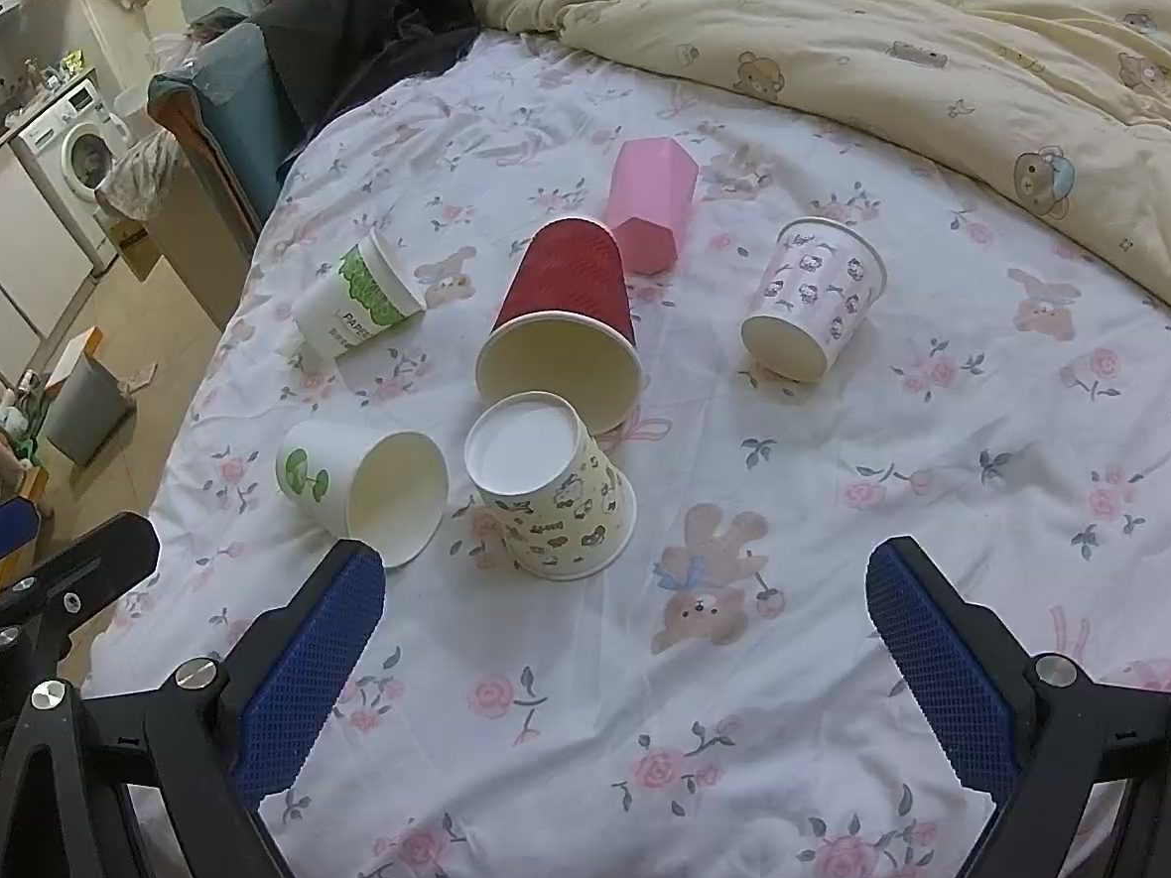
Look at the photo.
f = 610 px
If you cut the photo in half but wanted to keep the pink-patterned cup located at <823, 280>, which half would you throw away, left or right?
left

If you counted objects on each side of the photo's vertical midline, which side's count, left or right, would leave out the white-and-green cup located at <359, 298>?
right

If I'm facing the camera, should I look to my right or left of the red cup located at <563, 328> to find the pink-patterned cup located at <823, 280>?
left

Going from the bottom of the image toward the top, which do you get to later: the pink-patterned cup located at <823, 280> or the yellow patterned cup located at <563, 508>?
the pink-patterned cup

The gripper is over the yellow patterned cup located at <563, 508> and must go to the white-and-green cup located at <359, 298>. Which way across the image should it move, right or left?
left

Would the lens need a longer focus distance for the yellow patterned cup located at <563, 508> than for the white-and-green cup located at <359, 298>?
no

